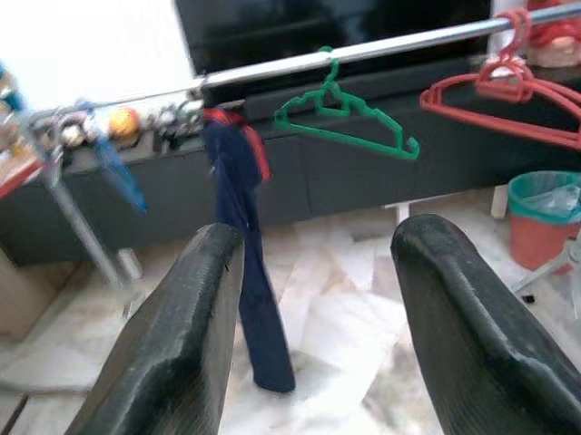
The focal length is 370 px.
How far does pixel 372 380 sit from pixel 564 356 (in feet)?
3.373

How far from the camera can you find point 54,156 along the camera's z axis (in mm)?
755

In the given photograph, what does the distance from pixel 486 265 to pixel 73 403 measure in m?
1.265

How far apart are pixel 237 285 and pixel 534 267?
1345mm

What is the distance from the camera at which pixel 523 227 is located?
1152mm

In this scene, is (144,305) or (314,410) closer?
(144,305)

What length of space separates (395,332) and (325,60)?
0.821 metres

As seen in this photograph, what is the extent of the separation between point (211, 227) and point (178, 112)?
4.852 feet

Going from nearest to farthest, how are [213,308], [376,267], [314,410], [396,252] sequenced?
1. [213,308]
2. [396,252]
3. [314,410]
4. [376,267]

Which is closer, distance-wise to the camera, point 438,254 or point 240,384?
point 438,254

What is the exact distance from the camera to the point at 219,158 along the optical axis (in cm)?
70.7

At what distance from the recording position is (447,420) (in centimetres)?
7.4

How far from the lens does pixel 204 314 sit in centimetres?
6.2

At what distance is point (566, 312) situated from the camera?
1092mm

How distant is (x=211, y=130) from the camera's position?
702mm

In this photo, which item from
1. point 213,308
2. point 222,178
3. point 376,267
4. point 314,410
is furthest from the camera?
point 376,267

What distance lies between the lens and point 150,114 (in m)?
1.480

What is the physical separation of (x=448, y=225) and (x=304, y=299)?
1.216m

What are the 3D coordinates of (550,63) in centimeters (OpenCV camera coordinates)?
(87.1, -52.6, 127.4)

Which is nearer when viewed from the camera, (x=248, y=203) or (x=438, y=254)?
(x=438, y=254)

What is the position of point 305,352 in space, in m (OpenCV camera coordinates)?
(0.024, 0.402, 1.085)

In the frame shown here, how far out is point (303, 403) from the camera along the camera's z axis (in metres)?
0.955

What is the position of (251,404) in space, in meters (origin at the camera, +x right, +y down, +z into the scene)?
(-0.122, 0.497, 0.968)
